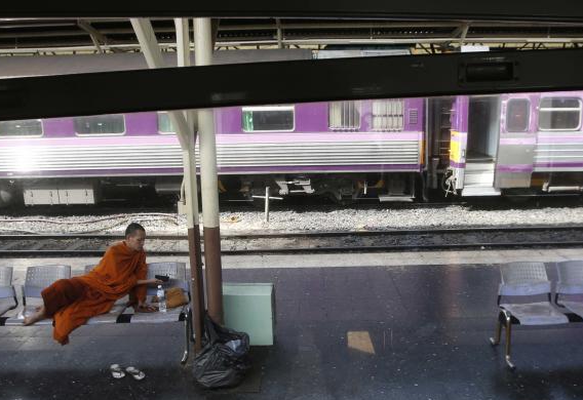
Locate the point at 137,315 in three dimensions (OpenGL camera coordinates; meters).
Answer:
(-1.48, -1.11, -4.92)

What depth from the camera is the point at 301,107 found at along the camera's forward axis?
11.1m

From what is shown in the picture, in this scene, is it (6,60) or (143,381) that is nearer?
(143,381)

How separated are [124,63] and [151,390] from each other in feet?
19.8

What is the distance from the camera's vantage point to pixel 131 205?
12.1m

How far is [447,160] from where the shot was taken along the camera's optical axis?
1195 centimetres

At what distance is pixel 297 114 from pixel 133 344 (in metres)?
6.89

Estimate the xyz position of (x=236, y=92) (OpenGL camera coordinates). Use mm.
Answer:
(-165, 320, -1554)

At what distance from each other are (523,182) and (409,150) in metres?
2.54

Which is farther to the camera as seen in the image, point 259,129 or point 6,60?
point 259,129

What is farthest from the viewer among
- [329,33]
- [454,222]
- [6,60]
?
[454,222]

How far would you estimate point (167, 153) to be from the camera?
37.0 ft

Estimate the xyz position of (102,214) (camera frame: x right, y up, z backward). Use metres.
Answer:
(-4.23, -0.33, -11.46)

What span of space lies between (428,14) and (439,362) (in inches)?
161

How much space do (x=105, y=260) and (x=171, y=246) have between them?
3765mm

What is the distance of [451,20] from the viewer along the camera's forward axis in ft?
5.32

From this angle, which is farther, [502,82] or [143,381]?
[143,381]

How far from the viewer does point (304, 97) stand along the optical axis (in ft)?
5.09

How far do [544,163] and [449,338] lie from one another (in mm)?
7154

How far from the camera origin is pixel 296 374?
185 inches

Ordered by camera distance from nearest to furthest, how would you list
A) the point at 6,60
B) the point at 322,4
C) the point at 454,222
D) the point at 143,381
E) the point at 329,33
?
the point at 322,4, the point at 143,381, the point at 329,33, the point at 6,60, the point at 454,222

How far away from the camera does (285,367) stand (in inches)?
190

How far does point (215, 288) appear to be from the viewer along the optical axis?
4838mm
